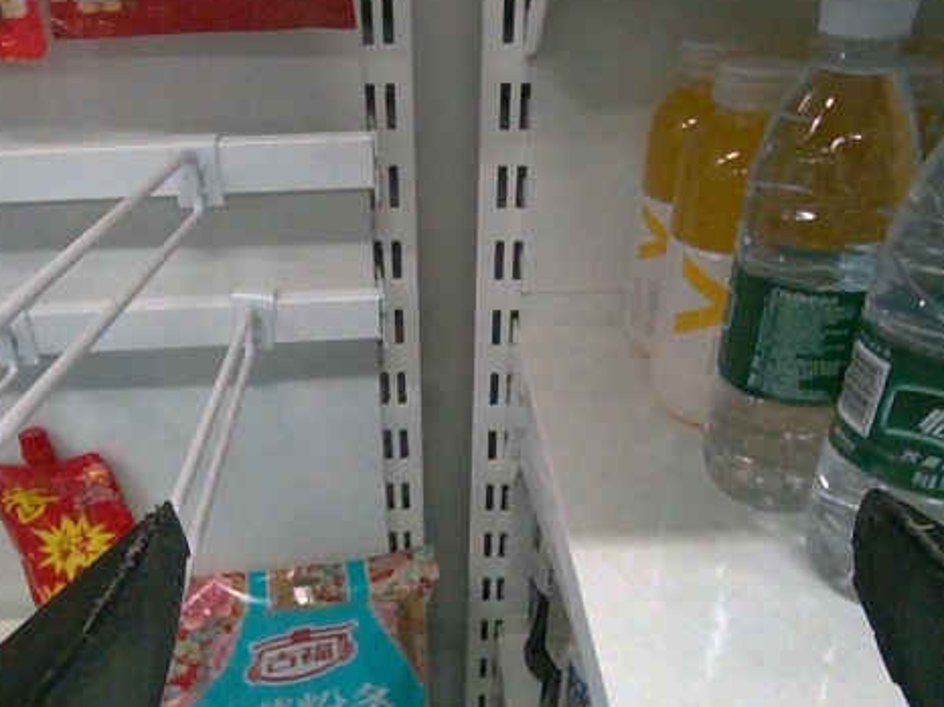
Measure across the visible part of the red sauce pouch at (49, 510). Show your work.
Real span ≈ 8.6 cm
Edge pixels: (7, 529), (116, 481)
Apparent span = √((116 − 7)² + (529 − 481)²) = 119 px
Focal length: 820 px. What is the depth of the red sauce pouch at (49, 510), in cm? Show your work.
Distance = focal length × real span ÷ apparent span = 820 × 8.6 ÷ 119 = 59.3 cm
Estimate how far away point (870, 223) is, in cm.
30.9
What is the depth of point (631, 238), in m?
0.523
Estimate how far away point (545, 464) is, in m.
0.427
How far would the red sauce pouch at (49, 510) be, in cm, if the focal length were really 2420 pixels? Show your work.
Distance = focal length × real span ÷ apparent span = 2420 × 8.6 ÷ 119 = 174.9 cm
